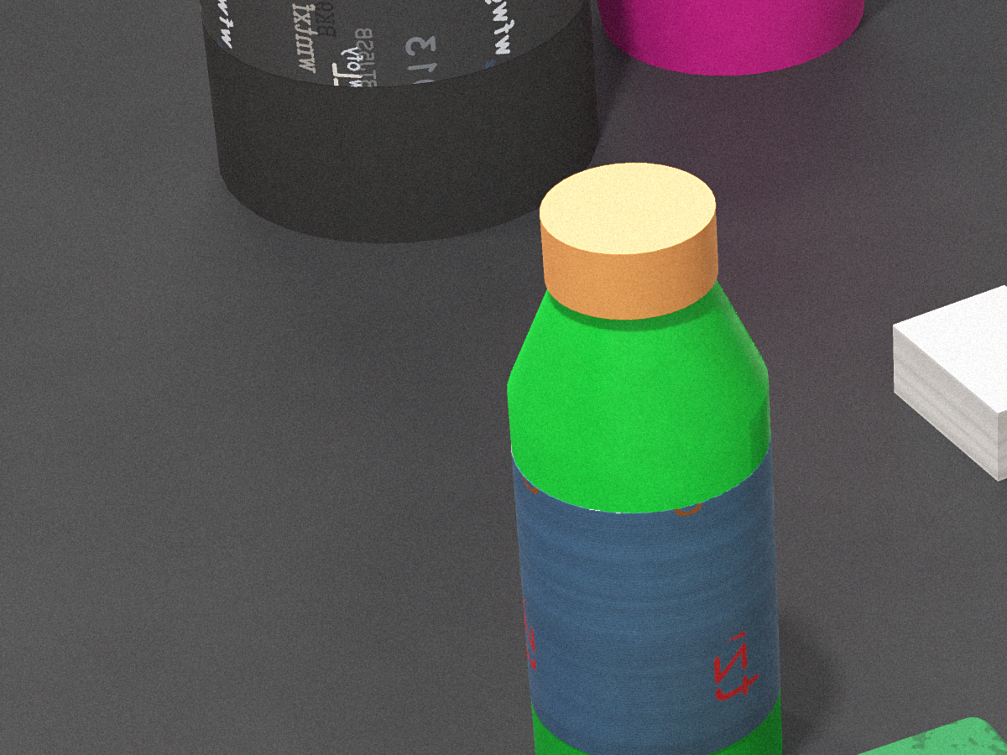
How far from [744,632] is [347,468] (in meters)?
0.14

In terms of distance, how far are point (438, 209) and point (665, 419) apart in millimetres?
225

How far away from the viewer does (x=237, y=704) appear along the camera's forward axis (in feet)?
2.65

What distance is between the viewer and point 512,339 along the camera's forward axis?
909mm

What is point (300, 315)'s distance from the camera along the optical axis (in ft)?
3.03

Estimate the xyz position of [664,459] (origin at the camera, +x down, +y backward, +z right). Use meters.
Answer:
(0.014, -0.725, 0.027)

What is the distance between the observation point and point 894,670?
2.636ft

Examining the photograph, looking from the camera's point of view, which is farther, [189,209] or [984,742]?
[189,209]

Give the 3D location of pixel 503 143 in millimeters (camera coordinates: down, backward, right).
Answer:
(-52, -938, 0)

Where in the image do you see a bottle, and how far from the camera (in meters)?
(644, 481), 0.727 meters

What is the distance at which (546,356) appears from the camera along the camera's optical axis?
0.73 m

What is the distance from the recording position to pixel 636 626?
2.442 ft

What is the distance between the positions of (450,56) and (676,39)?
3.57 inches

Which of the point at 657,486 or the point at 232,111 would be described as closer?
the point at 657,486

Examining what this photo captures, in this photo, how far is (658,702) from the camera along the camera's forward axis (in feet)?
2.47

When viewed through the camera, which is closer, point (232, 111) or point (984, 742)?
point (984, 742)

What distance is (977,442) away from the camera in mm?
856

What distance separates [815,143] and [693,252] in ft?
0.85
